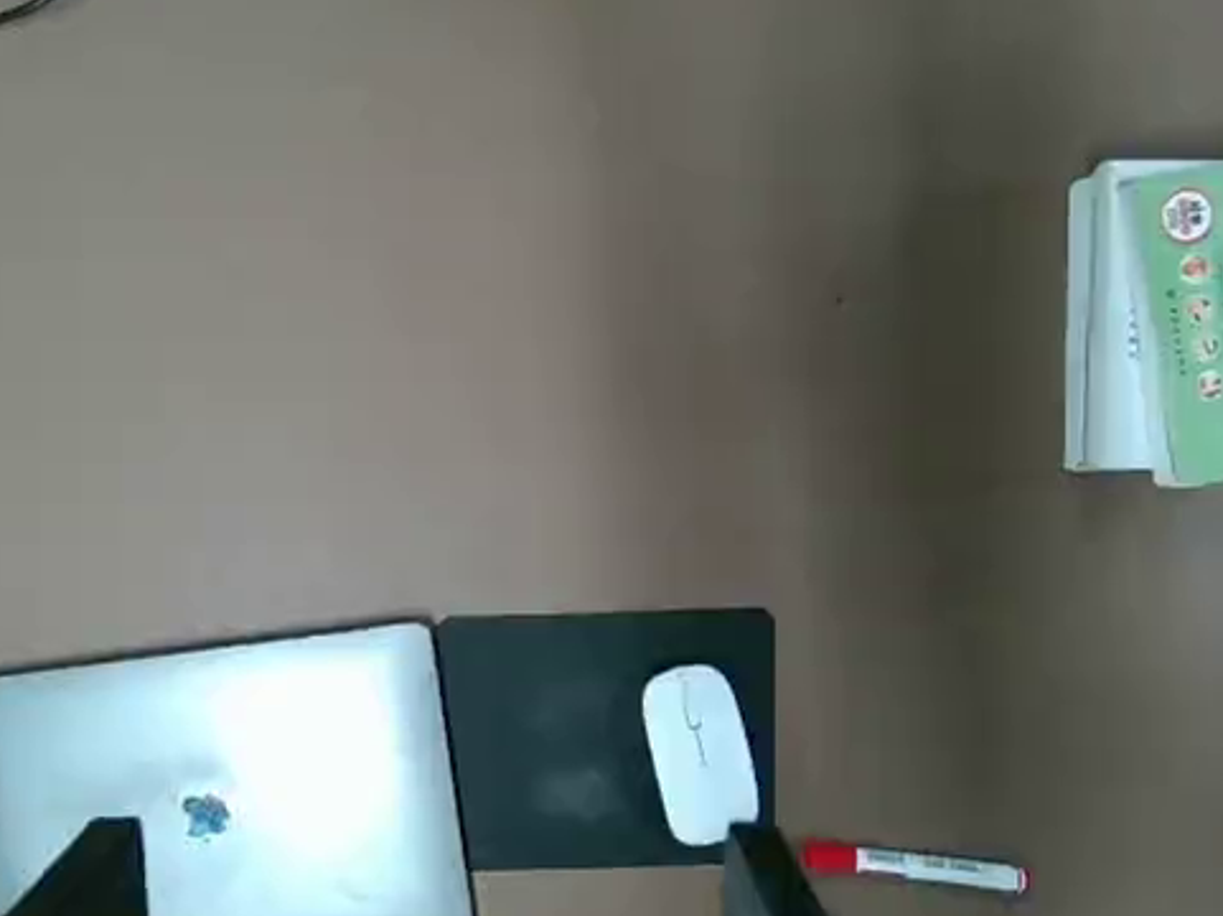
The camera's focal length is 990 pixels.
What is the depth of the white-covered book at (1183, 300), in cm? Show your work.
Real span ≈ 18.2 cm
Endpoints: (1183, 161), (1183, 487)
Span in the image = 487 - 161 = 326 px
Distance = focal length × real span / span in the image = 990 × 18.2 / 326 = 55.3 cm
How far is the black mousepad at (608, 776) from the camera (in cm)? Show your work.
Real span ≈ 16.1 cm
Endpoints: (604, 615), (611, 867)
Span in the image = √((611 - 604)² + (867 - 615)²) = 252 px
Distance = focal length × real span / span in the image = 990 × 16.1 / 252 = 63.3 cm
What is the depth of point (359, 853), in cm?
61.2
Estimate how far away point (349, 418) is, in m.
0.597
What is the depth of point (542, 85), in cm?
58.0
